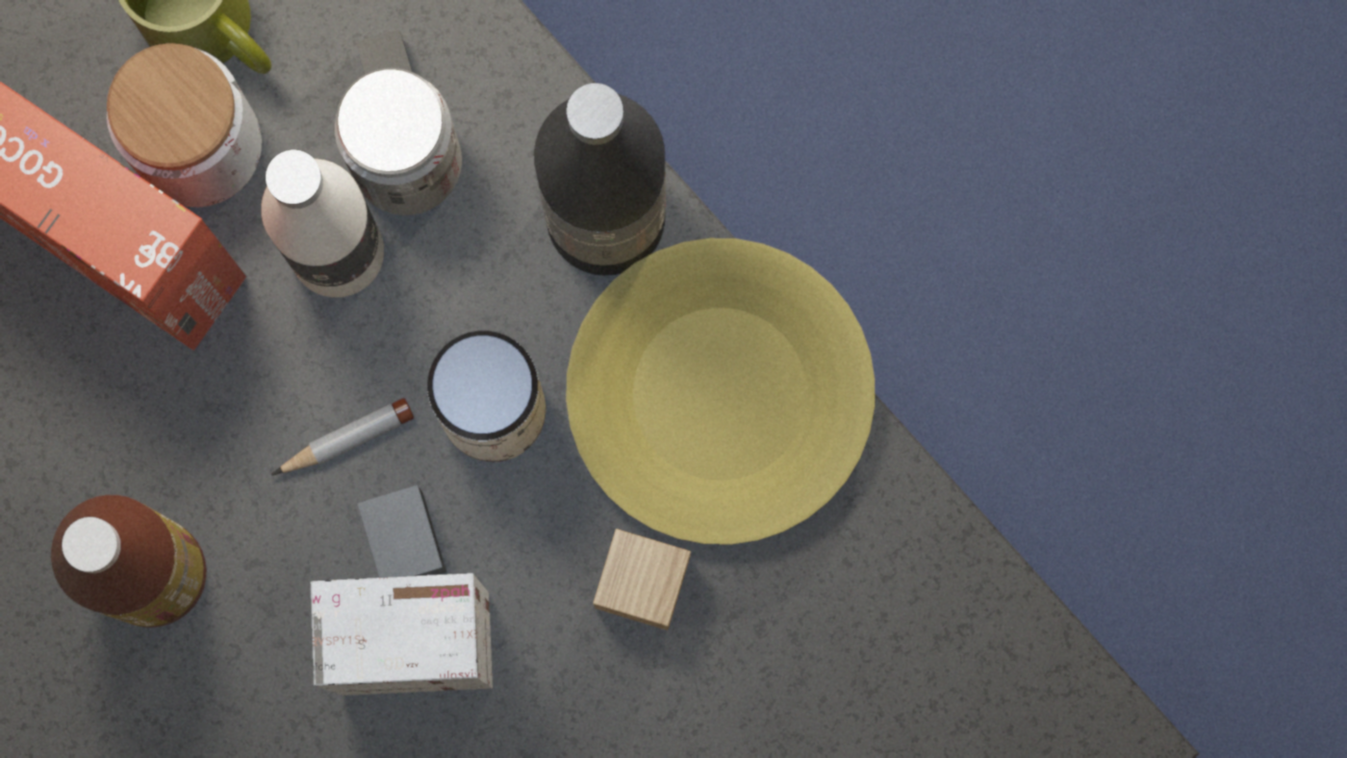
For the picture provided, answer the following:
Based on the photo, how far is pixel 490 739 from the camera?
1.909 meters

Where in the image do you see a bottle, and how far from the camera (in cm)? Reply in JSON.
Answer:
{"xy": [321, 224], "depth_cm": 178.0}

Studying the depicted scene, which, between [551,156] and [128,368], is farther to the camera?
[128,368]

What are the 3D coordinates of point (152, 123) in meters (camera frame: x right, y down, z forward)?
(-0.313, -0.153, 1.844)

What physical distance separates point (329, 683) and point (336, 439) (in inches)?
8.40

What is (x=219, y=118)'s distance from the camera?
1845 mm

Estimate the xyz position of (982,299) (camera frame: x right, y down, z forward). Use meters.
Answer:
(0.273, -0.070, 2.717)

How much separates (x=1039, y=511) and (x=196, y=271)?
42.22 inches

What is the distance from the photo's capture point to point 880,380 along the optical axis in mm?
2707

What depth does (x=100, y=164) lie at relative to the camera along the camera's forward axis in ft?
5.781

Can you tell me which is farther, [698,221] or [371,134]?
[698,221]

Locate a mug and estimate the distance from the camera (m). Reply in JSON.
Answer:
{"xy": [204, 33], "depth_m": 1.890}

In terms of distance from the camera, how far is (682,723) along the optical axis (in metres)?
1.910

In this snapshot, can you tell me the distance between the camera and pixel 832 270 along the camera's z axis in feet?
8.925

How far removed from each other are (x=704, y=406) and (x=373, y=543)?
22.6 centimetres

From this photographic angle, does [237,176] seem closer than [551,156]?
No

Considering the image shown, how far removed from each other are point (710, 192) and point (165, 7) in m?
0.845

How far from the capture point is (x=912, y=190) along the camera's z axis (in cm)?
273.1

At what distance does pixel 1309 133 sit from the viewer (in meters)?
2.739
